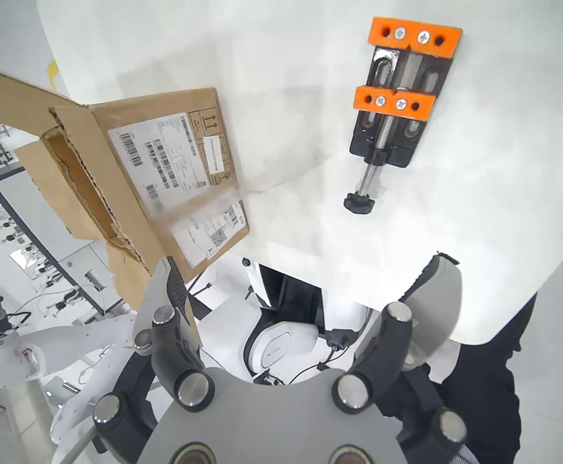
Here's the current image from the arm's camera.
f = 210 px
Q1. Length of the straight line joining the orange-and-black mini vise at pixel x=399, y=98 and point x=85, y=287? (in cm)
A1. They're about 120.4 centimeters apart.

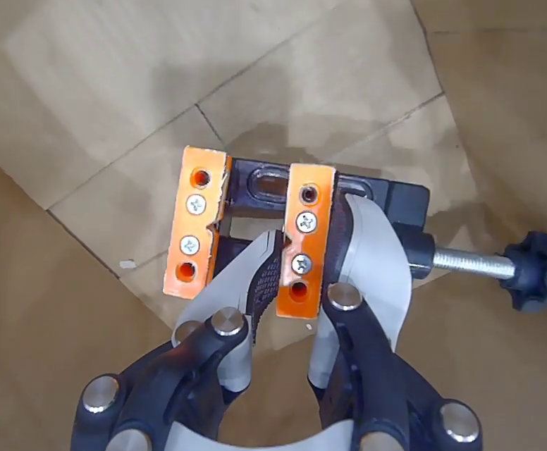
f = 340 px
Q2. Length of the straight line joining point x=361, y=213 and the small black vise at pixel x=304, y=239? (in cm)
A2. They're about 2.8 centimeters apart.

